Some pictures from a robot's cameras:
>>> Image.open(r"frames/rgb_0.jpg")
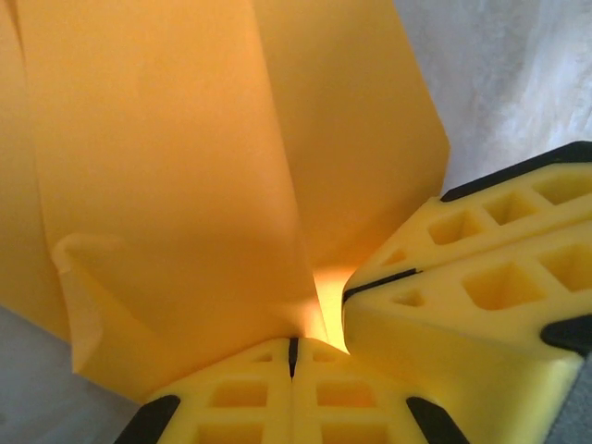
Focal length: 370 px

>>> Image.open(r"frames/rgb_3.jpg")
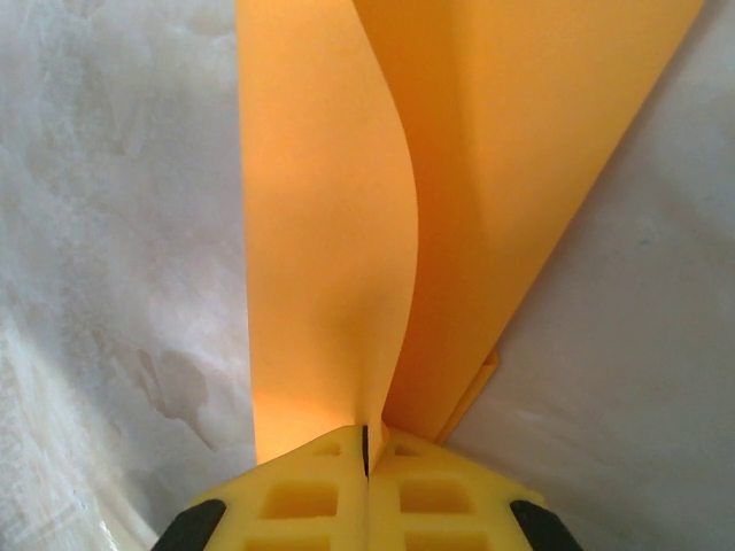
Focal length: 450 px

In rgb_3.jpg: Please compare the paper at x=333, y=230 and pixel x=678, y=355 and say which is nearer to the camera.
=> Pixel x=678, y=355
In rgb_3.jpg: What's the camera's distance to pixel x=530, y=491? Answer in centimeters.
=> About 6.6 cm
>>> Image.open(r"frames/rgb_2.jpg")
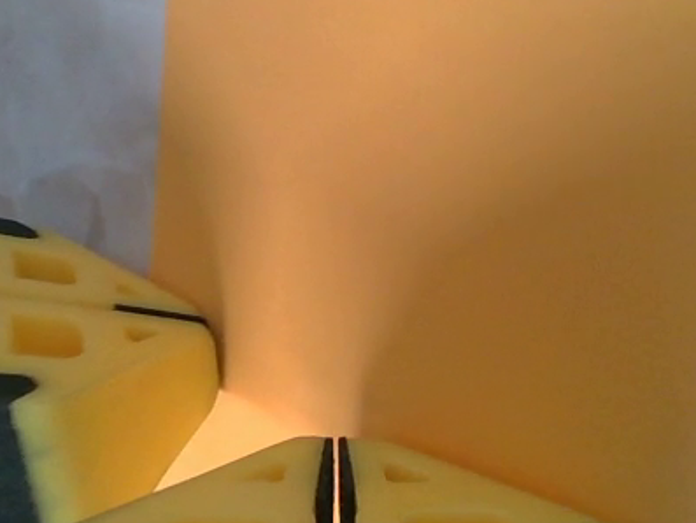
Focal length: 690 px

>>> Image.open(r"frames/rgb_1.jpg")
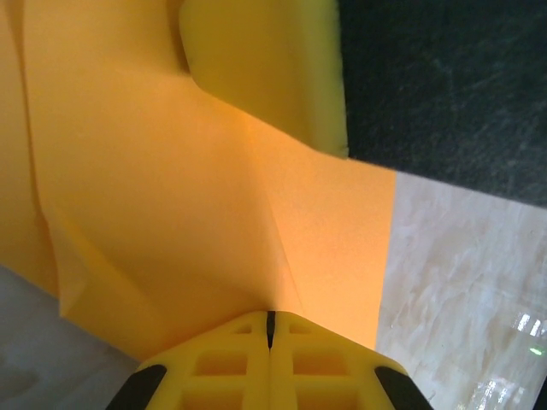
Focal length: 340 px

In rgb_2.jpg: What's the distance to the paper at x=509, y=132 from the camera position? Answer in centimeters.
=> About 8.5 cm
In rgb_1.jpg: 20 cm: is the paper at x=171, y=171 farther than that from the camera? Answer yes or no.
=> No
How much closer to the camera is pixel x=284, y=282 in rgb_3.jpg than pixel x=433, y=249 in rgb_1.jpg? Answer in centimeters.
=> 5.1 cm
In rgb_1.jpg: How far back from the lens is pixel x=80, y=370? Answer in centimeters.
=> About 6.8 cm
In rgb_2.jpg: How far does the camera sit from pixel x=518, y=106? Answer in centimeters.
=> About 8.4 cm
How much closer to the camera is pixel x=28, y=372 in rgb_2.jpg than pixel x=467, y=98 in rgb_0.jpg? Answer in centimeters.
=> 3.8 cm
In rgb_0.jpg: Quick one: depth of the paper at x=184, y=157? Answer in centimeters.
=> About 6.4 cm
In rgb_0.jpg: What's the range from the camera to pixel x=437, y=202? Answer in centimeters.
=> About 9.0 cm
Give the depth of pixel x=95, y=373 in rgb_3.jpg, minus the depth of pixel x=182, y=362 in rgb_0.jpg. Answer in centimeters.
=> 10.8 cm
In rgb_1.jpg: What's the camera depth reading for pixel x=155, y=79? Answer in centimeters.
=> About 6.8 cm
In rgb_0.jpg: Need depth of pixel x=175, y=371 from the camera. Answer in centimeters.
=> About 7.2 cm
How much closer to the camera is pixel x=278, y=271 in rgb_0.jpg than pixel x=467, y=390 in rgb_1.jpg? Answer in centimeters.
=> 12.8 cm
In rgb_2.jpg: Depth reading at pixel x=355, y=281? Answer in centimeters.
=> About 10.3 cm
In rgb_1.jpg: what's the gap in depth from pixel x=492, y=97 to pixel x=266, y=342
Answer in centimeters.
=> About 3.3 cm
